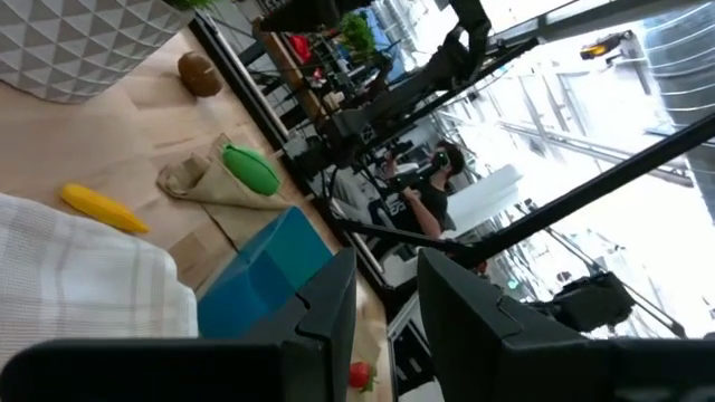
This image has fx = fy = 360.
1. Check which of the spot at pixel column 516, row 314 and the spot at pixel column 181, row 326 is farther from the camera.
spot at pixel column 181, row 326
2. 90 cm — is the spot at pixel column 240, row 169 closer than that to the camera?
yes
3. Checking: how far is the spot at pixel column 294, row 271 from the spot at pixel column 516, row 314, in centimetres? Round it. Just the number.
42
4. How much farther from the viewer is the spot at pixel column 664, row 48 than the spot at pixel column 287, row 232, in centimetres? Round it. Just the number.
160
